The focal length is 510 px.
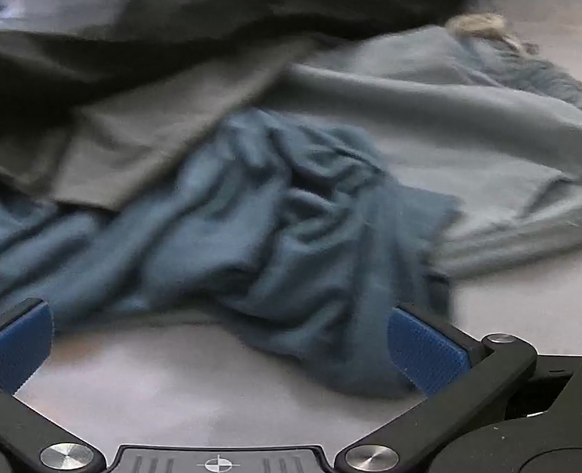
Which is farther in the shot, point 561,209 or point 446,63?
point 446,63

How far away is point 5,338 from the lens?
0.096 meters

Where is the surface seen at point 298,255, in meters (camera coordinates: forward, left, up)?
(0.215, -0.003, -0.008)

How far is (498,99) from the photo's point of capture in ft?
1.008

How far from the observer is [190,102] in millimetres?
328

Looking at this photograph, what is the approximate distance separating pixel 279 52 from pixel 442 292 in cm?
22.9

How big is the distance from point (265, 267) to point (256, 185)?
0.206 ft

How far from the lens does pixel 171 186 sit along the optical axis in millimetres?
286

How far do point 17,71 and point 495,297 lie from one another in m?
0.335

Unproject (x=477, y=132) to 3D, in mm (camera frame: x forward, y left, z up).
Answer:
(309, -119, 62)

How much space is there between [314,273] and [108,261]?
0.100 meters

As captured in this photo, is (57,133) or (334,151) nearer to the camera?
(334,151)

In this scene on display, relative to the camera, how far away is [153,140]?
12.08 inches

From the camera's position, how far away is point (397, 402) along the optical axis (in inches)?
7.65

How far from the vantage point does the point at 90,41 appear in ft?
1.098

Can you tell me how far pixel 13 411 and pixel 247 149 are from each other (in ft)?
0.779

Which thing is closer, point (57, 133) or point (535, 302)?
point (535, 302)

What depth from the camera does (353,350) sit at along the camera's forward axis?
19.7 centimetres

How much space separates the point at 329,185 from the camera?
0.251 m

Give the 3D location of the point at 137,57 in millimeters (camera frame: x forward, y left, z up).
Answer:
(334, 105, 124)

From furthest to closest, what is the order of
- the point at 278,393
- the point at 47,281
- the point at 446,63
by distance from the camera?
1. the point at 446,63
2. the point at 47,281
3. the point at 278,393

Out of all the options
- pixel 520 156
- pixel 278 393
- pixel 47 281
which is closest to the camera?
pixel 278 393

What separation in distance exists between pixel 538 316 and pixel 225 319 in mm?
140
